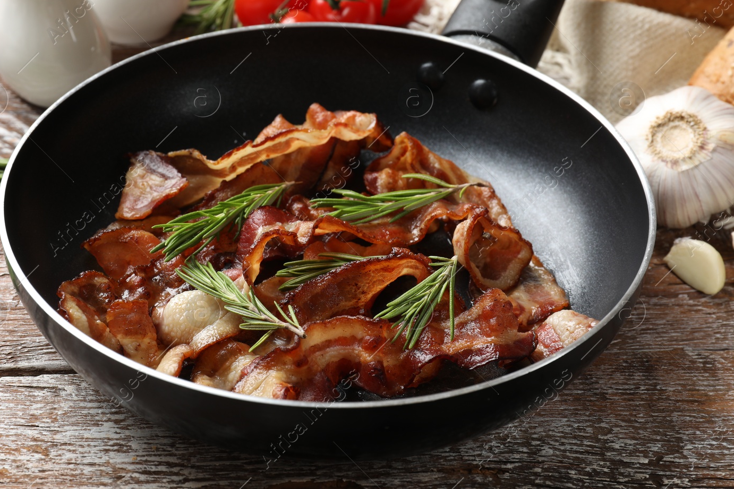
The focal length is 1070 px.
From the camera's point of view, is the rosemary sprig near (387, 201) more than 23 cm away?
yes
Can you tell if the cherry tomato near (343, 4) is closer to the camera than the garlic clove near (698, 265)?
no
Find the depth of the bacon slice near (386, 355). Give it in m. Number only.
0.353
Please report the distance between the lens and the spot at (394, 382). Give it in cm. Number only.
35.2
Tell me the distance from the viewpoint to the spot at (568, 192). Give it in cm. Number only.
43.3
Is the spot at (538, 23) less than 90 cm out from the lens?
yes
